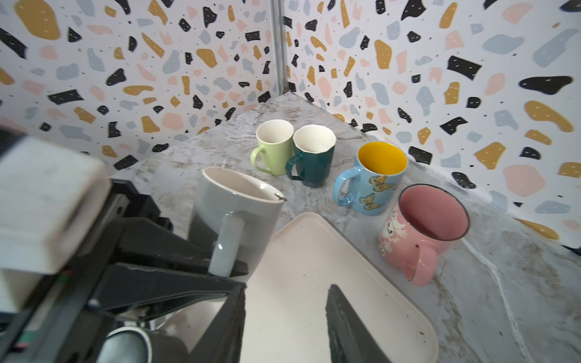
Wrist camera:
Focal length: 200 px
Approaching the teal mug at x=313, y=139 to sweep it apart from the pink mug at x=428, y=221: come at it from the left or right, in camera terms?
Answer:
Right
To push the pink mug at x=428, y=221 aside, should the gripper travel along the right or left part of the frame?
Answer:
Right
